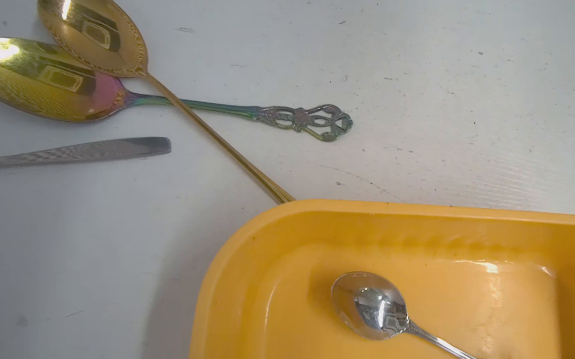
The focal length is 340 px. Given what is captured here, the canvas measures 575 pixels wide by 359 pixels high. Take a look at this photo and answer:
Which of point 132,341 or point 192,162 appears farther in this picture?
point 192,162

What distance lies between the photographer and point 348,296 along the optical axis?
18.2 centimetres

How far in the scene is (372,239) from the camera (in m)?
0.19

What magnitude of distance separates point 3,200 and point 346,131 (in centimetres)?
20.4

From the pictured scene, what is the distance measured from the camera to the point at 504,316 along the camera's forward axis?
0.19 metres

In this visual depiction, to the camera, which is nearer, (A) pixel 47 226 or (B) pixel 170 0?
(A) pixel 47 226

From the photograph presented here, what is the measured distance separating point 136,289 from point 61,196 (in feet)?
0.23

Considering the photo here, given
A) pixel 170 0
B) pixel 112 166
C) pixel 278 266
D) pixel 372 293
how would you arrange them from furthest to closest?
1. pixel 170 0
2. pixel 112 166
3. pixel 278 266
4. pixel 372 293

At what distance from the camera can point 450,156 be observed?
22.8cm

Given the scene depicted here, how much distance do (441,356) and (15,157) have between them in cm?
27.8

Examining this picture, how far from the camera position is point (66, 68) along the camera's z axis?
244 millimetres

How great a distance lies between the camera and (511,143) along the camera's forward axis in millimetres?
227

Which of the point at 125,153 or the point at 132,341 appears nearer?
the point at 132,341

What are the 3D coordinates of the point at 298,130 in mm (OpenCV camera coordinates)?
(10, -30, 245)

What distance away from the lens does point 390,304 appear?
0.583 ft

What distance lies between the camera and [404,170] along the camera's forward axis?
229mm

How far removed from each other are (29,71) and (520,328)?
319mm

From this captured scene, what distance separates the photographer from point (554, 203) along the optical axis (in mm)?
209

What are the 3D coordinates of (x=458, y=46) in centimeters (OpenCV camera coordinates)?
(13.4, -10.0, 25.4)

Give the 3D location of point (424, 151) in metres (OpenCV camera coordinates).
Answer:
(0.099, -0.020, 0.232)

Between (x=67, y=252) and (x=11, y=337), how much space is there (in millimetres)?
48

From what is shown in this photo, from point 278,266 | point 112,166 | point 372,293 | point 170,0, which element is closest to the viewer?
point 372,293

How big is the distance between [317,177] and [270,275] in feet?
0.22
